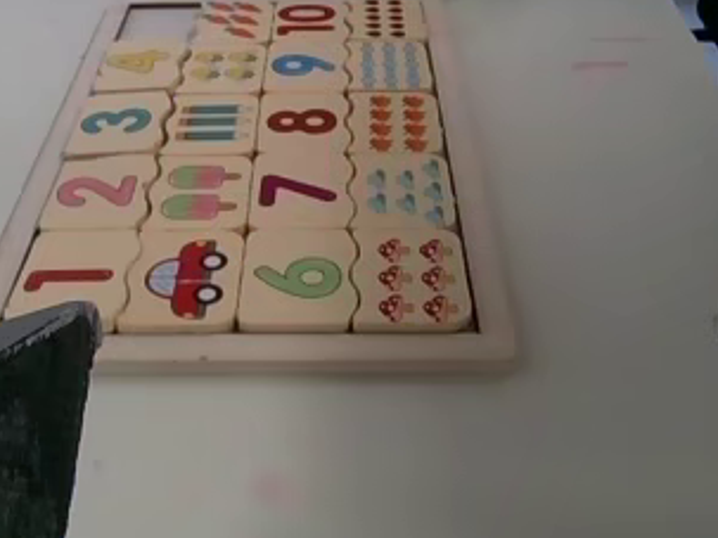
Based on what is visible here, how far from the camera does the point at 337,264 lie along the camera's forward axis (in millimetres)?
232

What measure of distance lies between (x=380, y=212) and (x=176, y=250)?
0.055m

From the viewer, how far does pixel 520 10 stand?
360 mm

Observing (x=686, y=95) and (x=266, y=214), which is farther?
(x=686, y=95)

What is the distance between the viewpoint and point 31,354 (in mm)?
82

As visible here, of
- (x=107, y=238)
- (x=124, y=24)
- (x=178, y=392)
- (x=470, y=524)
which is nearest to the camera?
(x=470, y=524)

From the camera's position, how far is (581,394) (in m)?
0.210

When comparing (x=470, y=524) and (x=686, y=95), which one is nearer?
(x=470, y=524)

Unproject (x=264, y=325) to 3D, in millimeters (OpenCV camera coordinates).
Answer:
(-22, 13, 215)

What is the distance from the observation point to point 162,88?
0.297 m

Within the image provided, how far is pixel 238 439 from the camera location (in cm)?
19.7

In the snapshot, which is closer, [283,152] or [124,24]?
[283,152]

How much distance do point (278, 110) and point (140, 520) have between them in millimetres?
147

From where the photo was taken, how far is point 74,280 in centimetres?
22.3

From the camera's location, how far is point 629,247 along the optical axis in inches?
9.85

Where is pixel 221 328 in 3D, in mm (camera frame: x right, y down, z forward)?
(-32, 14, 215)

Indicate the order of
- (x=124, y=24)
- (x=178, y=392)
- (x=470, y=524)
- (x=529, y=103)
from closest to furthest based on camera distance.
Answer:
(x=470, y=524), (x=178, y=392), (x=529, y=103), (x=124, y=24)

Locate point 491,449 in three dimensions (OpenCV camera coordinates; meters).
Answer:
(0.027, 0.038, 0.197)

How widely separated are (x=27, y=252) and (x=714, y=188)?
193 millimetres

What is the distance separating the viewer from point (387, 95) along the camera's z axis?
0.296 metres

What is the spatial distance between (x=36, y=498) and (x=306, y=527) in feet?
0.339

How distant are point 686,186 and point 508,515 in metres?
0.133

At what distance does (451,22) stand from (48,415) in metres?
0.291
